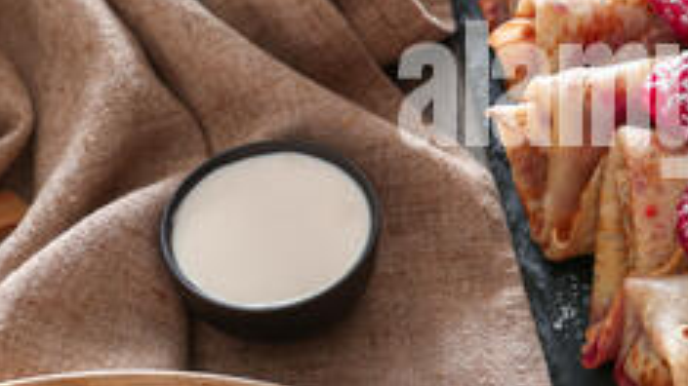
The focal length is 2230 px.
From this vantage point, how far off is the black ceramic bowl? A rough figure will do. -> 0.52 m
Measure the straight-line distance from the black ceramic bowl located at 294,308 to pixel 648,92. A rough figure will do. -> 0.10 m
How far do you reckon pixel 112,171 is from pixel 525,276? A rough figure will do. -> 0.11 m
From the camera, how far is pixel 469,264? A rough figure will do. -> 0.56 m
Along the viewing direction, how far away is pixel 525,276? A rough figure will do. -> 0.56 m
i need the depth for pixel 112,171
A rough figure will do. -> 0.56 m
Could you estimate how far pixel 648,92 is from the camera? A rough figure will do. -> 0.54 m
